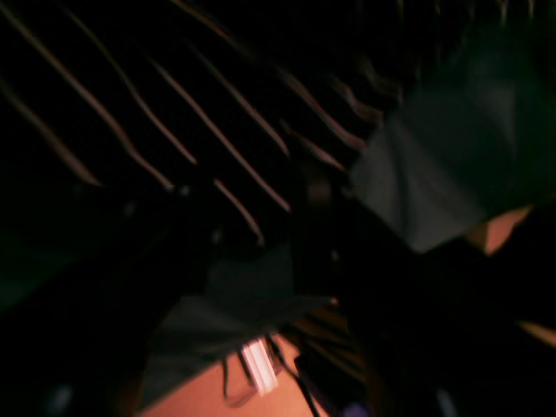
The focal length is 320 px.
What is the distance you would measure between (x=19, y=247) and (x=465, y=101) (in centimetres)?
34.3

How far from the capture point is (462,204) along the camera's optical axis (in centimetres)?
27.8

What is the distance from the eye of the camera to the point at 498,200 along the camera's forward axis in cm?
29.6

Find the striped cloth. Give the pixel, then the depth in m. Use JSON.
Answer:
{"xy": [145, 105], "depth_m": 0.175}

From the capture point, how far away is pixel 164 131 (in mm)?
180

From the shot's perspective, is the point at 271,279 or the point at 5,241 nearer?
the point at 5,241

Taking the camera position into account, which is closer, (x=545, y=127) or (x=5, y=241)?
(x=5, y=241)

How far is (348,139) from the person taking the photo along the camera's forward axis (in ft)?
0.765

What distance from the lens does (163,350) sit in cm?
17.8

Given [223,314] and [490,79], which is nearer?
[223,314]

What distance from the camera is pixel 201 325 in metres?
0.187

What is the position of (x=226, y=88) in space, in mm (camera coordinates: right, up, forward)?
(-32, 73, 192)

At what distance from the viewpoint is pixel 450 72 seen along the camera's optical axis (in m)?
0.277

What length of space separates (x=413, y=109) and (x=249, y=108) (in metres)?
0.144

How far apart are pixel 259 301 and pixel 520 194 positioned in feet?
0.896

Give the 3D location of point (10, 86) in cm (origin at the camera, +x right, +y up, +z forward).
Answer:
(-13.4, 6.2, 15.0)

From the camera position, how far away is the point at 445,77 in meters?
0.275

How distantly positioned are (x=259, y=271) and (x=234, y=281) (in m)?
0.018
